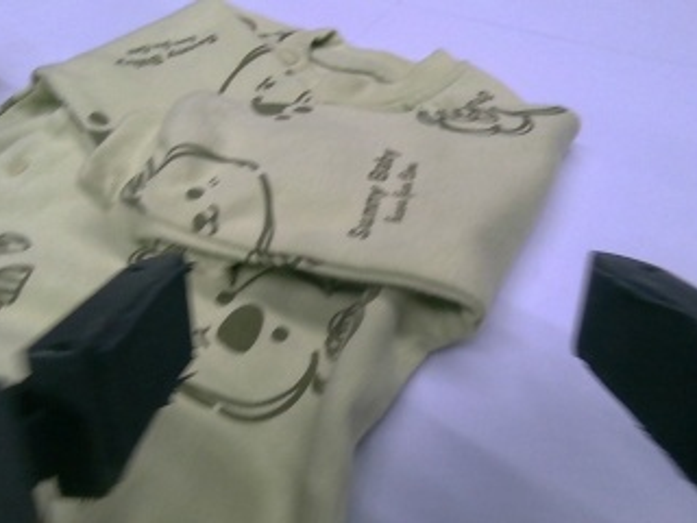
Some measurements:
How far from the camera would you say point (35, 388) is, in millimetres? 61
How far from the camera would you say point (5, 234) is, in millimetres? 168
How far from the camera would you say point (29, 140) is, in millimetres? 205
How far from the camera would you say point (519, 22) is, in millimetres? 267
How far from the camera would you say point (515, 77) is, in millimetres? 232
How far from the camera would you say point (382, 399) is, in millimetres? 126
